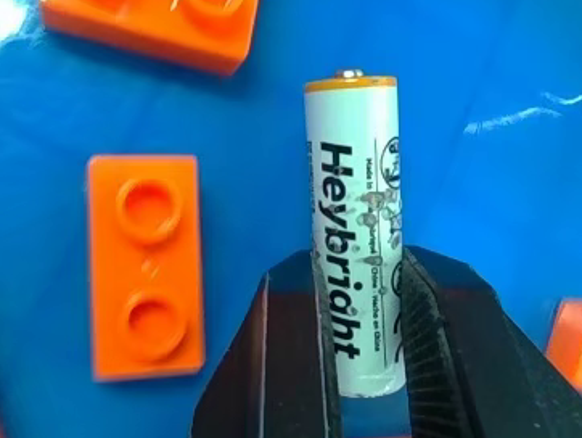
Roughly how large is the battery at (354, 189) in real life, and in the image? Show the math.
Real size ≈ 5.0 cm
Opposite edges: (349, 69), (363, 396)
Size in pixels = √((363 − 349)² + (396 − 69)²) = 327 px
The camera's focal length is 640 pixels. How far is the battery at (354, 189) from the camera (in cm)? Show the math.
Depth = focal length × real size ÷ size in pixels = 640 × 5.0 ÷ 327 = 9.8 cm
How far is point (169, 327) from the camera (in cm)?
10.0
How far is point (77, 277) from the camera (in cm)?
10.2
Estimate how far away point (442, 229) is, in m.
0.13
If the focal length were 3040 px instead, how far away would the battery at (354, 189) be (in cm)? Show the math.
Depth = focal length × real size ÷ size in pixels = 3040 × 5.0 ÷ 327 = 46.5 cm
